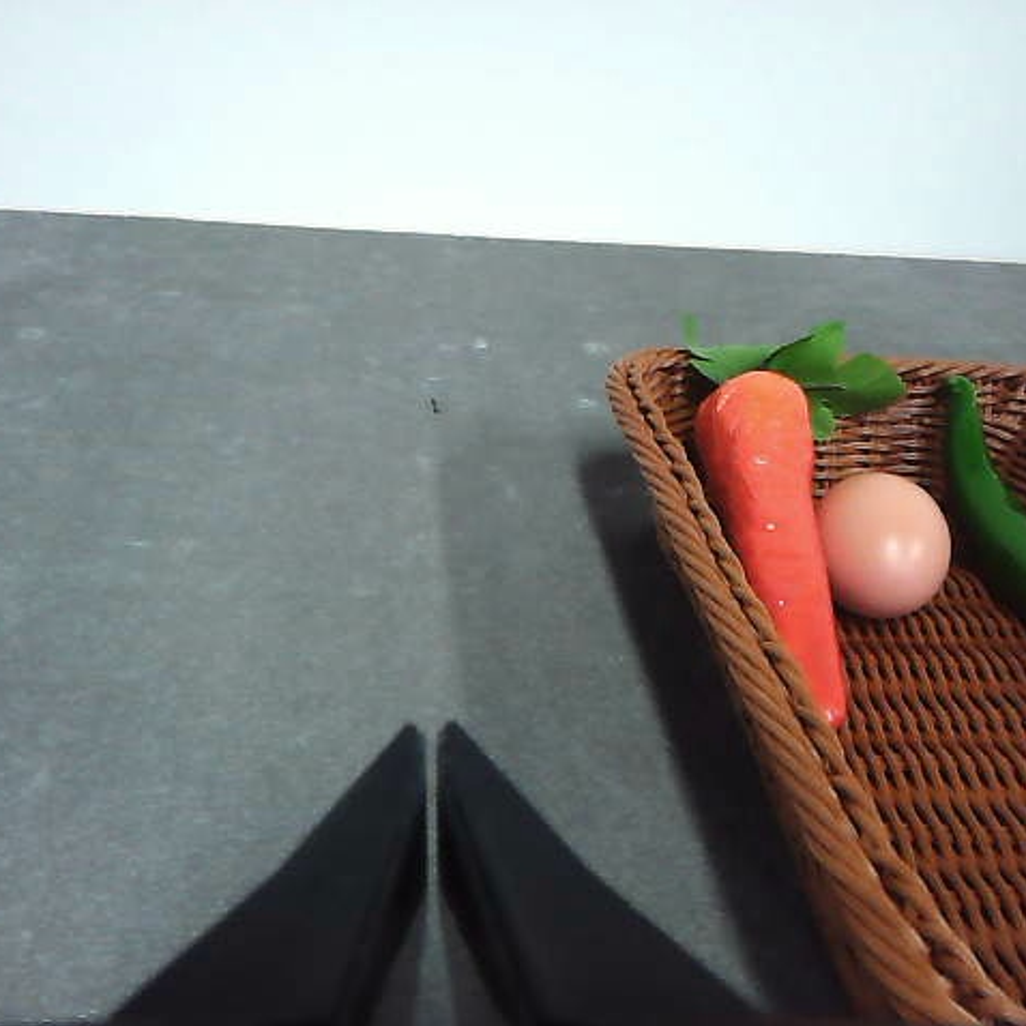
The red-orange carrot is fixed in place; which horizontal direction should the brown wicker basket seen at 943,821 be shifted to reach it?
Left
Relative to the red-orange carrot seen at 752,428, where is the pinkish egg seen at 885,535 along the camera's left/right, up/down and forward/back axes?
3 cm right; 4 cm down; 2 cm back
The pinkish egg narrower than 3 cm?
No
